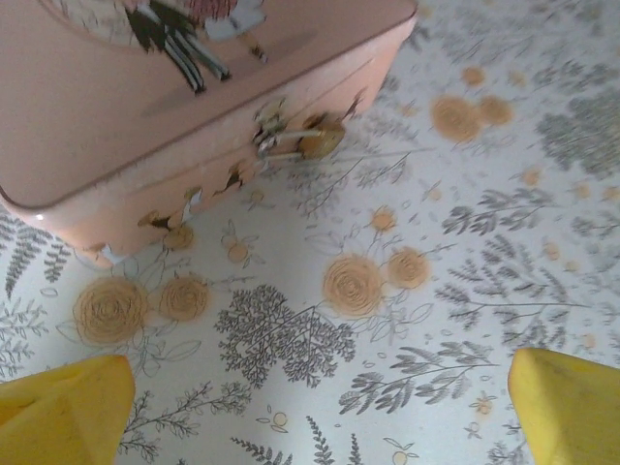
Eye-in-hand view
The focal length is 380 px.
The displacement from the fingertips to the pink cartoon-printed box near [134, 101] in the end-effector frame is 85 millimeters to the left, 51 millimeters up and 113 millimeters forward.
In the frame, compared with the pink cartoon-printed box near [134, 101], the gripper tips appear lower.
